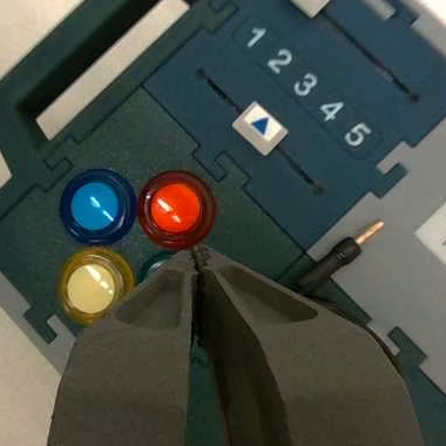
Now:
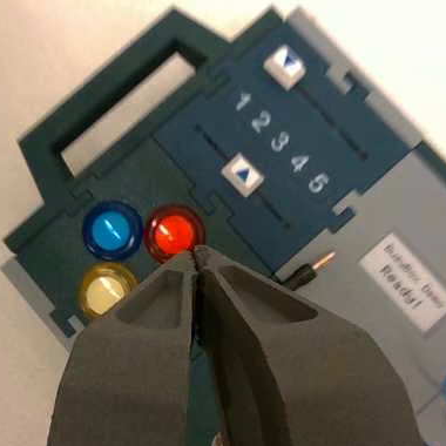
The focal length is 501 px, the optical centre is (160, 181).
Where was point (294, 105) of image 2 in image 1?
[321, 37]
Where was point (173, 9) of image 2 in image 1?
out of view
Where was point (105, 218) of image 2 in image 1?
[88, 192]
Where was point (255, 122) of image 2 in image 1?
[272, 61]
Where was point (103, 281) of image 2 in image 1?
[90, 270]
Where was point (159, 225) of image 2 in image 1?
[155, 198]
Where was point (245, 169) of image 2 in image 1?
[263, 120]
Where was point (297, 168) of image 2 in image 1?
[329, 116]
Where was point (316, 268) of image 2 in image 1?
[360, 242]
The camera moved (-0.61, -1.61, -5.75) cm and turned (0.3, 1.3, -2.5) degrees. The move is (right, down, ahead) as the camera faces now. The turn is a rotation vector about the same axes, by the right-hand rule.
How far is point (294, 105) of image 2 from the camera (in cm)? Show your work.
Same point in image 1: (321, 37)
Lens distortion: small
Corrected for the turn = (321, 37) rotated by (-0.3, -1.3, 2.5) degrees = (314, 48)
Parallax in y = 48 - 105 = -57 px
Pixels from centre = 48 - 181 = -133 px
Depth = (focal length * move down - pixels from centre * move ahead) / parallax = (501 * (-1.61) - (-133) * (-5.75)) / (-57) = (-806.61 - 764.75) / (-57) = -1571.36 / (-57) = 27.6 cm
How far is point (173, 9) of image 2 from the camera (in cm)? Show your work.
Same point in image 1: out of view, so can't triangulate
Estimated depth ~ 28.3 cm
